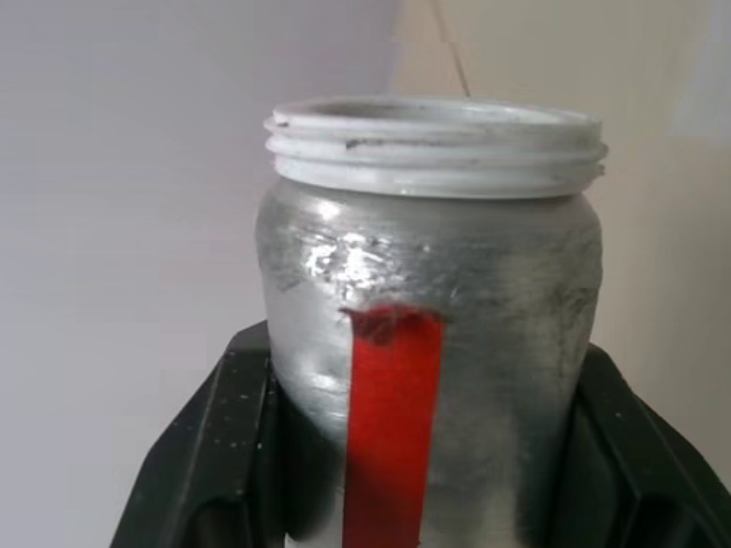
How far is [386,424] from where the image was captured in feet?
0.202

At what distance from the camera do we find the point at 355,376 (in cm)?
6.0

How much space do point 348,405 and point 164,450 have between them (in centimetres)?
2.1

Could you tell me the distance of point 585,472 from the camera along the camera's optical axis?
67mm

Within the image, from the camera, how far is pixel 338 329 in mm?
62

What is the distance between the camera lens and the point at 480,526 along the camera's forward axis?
0.222 feet

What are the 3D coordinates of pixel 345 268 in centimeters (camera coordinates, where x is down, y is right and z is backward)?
(-0.1, -0.2, -6.0)

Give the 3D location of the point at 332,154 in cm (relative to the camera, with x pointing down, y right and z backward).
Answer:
(-1.3, -0.4, -6.1)

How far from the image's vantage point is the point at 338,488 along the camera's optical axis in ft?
0.222

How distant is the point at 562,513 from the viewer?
0.238ft

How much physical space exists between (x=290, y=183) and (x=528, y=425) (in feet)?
0.128

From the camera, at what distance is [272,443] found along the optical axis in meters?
0.067

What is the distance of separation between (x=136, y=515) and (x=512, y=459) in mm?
41

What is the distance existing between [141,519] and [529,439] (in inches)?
1.70

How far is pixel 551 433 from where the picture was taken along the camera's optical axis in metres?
0.068

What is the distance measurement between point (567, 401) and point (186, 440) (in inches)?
1.77

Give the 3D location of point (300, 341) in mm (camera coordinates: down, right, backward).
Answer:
(8, -7, -65)
